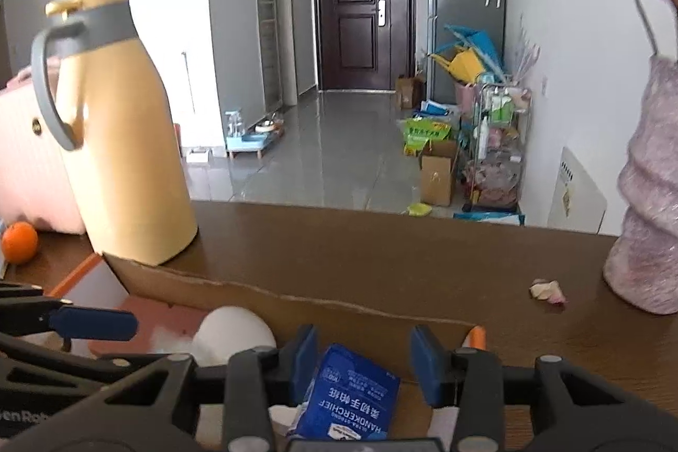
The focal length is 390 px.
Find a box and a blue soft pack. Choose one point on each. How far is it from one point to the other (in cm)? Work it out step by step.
Box: at (438, 159), depth ~ 195.7 cm
Blue soft pack: at (351, 395), depth ~ 22.8 cm
Offset in the image plane ~ 63.3 cm
Depth offset = 195.7 - 22.8 = 172.9 cm
Total distance = sqrt(offset in the image plane**2 + depth offset**2) = sqrt(63.3**2 + 172.9**2) = 184.1 cm
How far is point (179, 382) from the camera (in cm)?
8.1
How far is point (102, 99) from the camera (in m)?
0.294
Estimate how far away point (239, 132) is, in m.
2.821
